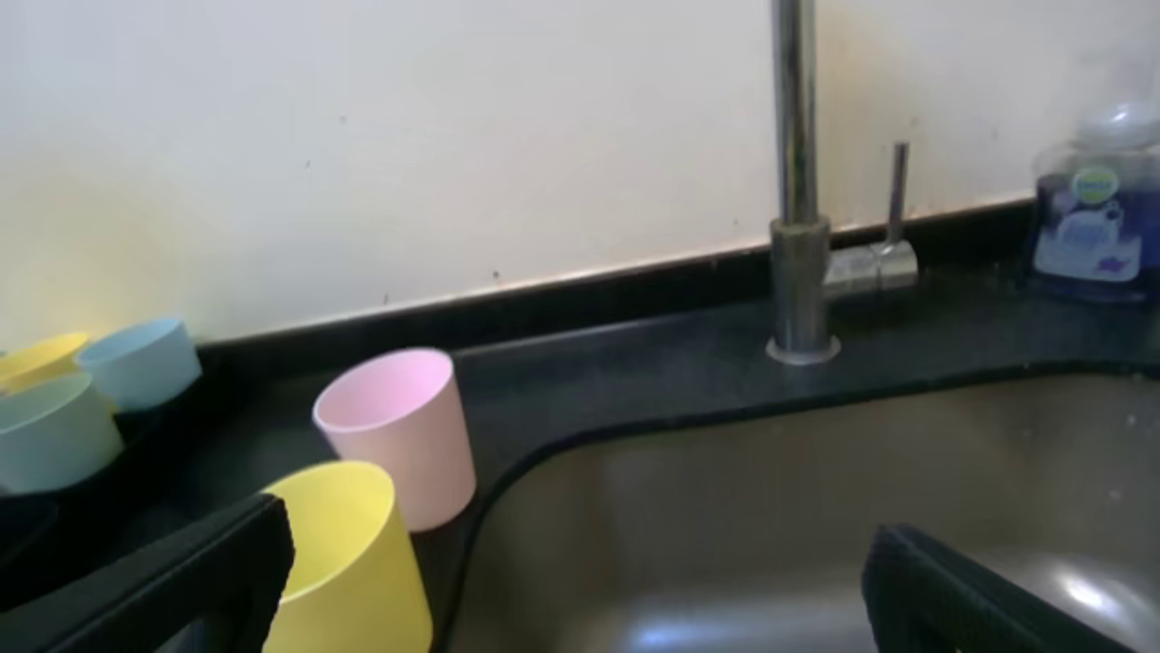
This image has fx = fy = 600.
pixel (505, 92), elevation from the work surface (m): 0.197
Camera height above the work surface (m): 0.230
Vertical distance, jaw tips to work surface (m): 0.156
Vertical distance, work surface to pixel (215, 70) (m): 0.256
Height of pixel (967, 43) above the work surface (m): 0.168
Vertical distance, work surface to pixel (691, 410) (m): 0.000
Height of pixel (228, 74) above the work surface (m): 0.251
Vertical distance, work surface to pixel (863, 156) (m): 0.101
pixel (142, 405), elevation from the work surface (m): 0.036
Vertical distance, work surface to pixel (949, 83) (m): 0.142
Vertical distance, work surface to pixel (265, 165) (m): 0.182
